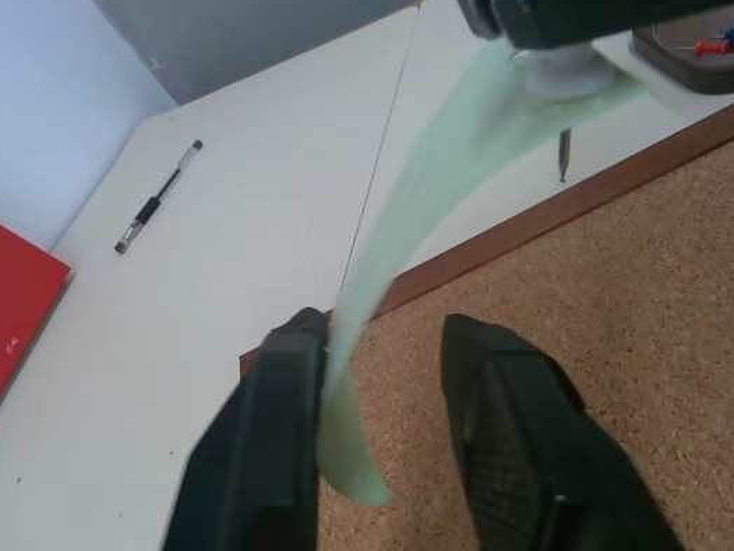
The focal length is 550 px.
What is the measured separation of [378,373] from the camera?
243 mm

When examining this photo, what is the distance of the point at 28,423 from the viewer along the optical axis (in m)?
0.38

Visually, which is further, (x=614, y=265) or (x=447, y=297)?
(x=447, y=297)

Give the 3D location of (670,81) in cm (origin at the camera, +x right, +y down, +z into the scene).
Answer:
(15.4, -9.9, 28.7)

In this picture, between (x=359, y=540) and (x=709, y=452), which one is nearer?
(x=709, y=452)

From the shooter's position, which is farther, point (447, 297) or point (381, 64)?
point (381, 64)

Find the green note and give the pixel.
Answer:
[427, 180]

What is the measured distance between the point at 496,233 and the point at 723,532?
147 millimetres

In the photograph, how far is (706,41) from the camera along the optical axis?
27.9cm

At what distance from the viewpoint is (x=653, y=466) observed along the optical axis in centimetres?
17.0

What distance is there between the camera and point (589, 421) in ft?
0.22

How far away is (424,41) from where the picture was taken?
1.529 ft

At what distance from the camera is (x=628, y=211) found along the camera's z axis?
0.779ft

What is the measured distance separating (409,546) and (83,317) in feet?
1.22

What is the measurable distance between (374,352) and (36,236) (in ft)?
1.68

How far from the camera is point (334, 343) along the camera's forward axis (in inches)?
3.51

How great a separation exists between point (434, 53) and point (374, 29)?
125mm

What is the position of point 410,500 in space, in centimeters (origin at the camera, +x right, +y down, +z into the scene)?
(1.6, 8.2, 19.9)
